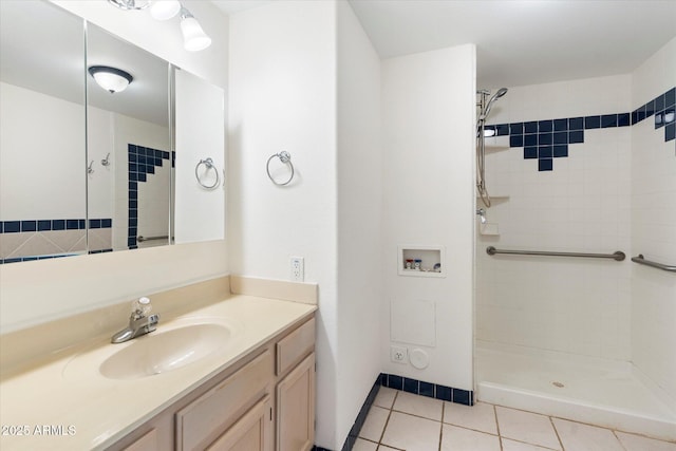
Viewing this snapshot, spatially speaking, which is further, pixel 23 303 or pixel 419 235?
pixel 419 235

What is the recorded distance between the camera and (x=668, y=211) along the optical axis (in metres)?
1.93

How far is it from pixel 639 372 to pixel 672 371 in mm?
399

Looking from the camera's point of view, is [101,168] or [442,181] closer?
[101,168]

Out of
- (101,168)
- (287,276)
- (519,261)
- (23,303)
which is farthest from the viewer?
(519,261)

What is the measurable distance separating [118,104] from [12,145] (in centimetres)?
39

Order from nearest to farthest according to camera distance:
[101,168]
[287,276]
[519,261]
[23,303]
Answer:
[23,303] < [101,168] < [287,276] < [519,261]

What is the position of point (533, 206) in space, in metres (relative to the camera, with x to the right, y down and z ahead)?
(1.65, -0.16, 2.59)

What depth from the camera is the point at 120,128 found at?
1.22 metres

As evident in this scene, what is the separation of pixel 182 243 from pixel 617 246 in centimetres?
305

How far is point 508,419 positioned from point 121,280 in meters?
2.24

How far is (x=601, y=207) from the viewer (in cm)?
242

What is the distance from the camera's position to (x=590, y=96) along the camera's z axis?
7.98ft

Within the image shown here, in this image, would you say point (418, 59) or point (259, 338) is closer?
point (259, 338)

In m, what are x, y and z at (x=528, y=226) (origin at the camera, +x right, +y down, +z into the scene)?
(1.62, 0.01, 2.61)

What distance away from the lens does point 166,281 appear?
1.38 m

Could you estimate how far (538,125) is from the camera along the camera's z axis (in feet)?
8.43

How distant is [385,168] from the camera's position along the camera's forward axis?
2.22 metres

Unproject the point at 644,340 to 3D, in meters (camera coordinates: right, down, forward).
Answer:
(2.18, 0.82, 2.19)

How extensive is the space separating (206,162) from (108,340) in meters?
0.90

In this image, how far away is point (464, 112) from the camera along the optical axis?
1996 mm

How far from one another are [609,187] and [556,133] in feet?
1.90

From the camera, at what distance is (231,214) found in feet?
5.58
